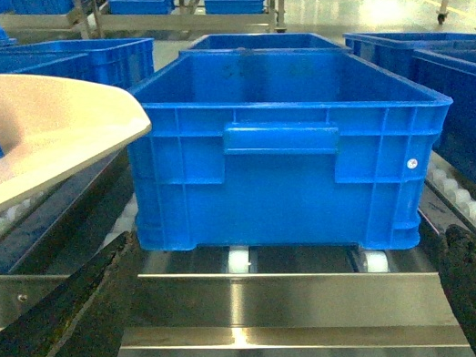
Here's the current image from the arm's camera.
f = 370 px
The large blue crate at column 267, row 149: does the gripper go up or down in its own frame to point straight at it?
It's down.
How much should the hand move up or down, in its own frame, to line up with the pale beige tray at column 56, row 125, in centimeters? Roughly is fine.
Move 5 cm down.
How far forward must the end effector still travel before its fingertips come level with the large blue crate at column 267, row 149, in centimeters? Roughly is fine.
Looks like 21 cm.
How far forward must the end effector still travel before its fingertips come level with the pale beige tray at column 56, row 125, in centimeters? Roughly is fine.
Looks like 21 cm.
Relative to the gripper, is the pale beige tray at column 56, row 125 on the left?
yes
